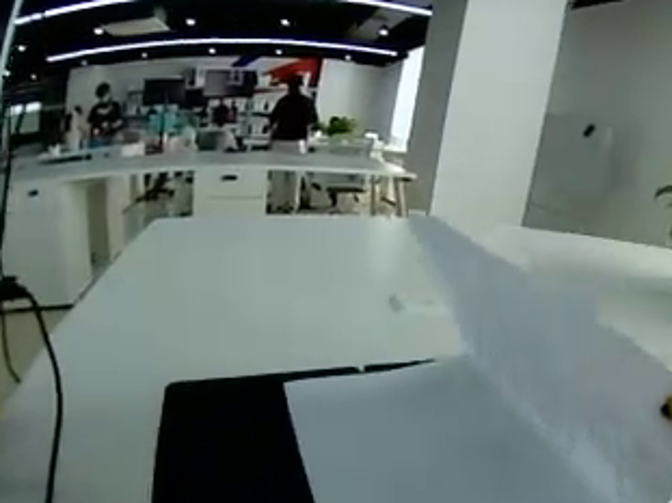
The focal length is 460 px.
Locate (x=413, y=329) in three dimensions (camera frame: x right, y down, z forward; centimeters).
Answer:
(9.0, 9.0, 52.0)

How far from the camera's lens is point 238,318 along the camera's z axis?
0.536 metres

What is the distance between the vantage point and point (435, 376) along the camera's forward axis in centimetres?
40.2

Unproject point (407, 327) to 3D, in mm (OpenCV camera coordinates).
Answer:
(83, 89, 525)

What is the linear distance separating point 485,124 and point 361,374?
2781 millimetres

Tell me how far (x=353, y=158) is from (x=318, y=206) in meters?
1.485

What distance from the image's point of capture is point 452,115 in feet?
9.213

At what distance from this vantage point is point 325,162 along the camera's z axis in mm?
2784

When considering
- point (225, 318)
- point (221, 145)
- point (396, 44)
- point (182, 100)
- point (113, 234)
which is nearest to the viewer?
point (225, 318)

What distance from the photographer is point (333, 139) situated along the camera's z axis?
5.120 m

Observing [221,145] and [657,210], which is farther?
[221,145]

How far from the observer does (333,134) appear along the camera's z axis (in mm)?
5415

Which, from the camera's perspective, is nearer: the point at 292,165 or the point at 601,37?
the point at 292,165

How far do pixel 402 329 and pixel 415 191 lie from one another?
2762 mm

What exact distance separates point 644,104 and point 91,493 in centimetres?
361.1

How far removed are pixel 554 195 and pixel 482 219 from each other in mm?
890

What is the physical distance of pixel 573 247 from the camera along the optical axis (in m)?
1.077

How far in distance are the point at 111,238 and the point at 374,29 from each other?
205.06 inches

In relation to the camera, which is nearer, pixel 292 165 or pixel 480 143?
pixel 292 165

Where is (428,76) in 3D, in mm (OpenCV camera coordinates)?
(581, -1281, 3087)

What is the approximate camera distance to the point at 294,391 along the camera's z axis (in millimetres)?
384

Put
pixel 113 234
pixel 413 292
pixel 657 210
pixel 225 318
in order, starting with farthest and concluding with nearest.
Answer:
1. pixel 113 234
2. pixel 657 210
3. pixel 413 292
4. pixel 225 318

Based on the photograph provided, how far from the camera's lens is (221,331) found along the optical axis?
19.80 inches
